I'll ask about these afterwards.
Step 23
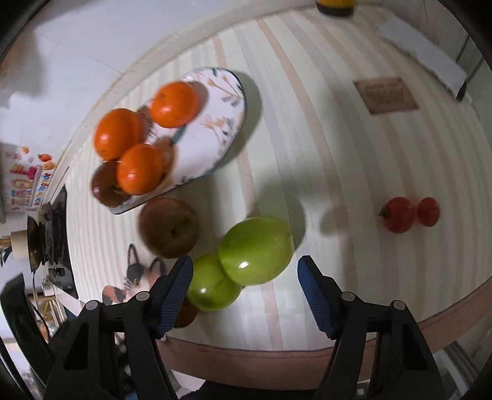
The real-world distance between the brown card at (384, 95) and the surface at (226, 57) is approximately 21.7 centimeters.
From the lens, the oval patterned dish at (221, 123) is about 19.6 centimeters away.
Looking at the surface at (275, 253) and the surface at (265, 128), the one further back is the surface at (265, 128).
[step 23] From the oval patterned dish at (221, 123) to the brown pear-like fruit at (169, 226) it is 12.3 centimeters.
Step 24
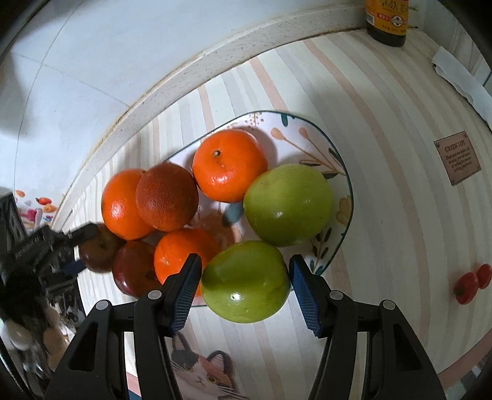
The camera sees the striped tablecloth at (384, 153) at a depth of 13.3 centimeters.
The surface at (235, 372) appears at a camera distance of 16.1 centimeters.
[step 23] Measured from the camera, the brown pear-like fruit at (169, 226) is 16.3 centimeters away.
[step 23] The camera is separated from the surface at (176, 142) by 22.1 centimeters.
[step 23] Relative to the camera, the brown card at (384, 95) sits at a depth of 13.6 centimeters.
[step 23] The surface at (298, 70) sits 17.4 centimeters from the camera.
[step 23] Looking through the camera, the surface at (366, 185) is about 14.7 centimeters away.
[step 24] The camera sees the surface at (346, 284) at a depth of 13.6 centimeters.
